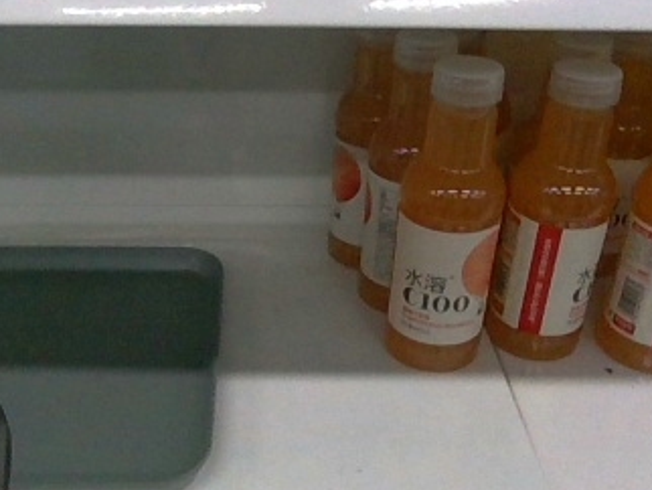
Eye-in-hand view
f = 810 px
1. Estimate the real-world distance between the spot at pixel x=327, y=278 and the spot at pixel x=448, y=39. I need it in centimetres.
~20.3 centimetres
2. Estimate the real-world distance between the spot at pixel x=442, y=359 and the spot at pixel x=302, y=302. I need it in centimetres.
~11.6 centimetres
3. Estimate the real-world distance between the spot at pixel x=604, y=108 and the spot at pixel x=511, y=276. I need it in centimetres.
~11.8 centimetres
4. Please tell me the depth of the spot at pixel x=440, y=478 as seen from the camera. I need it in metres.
Maybe 0.452 metres.
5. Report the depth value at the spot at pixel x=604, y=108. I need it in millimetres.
Estimated at 486 millimetres.
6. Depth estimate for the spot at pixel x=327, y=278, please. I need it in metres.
About 0.619 metres from the camera.
